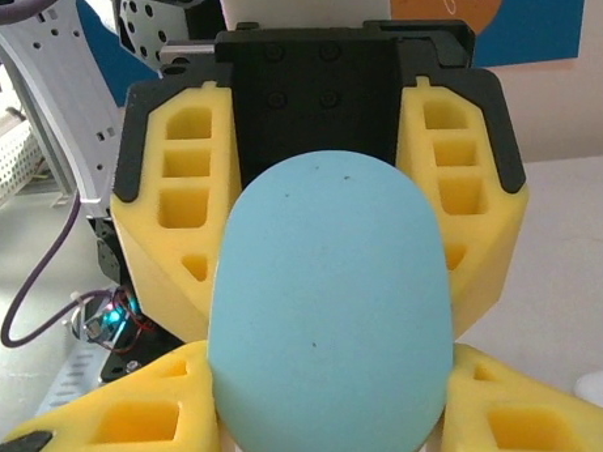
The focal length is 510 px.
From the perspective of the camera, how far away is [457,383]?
7.7cm

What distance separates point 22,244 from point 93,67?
1.350 ft

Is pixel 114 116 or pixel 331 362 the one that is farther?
pixel 114 116

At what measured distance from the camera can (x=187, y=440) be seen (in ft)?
0.208

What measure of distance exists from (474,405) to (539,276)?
511 mm

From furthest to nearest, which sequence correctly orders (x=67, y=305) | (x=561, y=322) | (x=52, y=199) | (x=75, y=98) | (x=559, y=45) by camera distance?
(x=52, y=199) > (x=559, y=45) > (x=67, y=305) > (x=561, y=322) > (x=75, y=98)

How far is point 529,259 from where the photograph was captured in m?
0.554

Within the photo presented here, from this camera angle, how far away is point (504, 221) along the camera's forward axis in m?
0.107

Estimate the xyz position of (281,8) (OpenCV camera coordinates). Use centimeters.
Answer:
(-0.6, -6.5, 14.9)

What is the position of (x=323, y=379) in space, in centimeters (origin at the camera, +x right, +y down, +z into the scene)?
(0.3, 2.3, 7.7)

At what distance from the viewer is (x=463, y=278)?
3.97 inches

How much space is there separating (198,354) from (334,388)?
0.024m

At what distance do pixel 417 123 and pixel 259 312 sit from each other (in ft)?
0.216

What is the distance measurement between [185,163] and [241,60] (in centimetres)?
4.4

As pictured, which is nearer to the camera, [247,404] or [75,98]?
[247,404]

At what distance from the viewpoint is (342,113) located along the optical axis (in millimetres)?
153

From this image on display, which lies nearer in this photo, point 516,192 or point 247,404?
point 247,404

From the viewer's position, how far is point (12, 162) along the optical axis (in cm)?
81.9

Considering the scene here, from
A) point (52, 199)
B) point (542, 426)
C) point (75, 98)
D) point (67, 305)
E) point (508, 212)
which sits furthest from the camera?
point (52, 199)

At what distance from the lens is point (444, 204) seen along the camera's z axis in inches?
4.50

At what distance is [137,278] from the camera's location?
111mm

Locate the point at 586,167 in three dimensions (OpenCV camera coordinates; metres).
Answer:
(0.394, -0.080, 0.683)

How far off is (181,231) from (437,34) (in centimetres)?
9.7
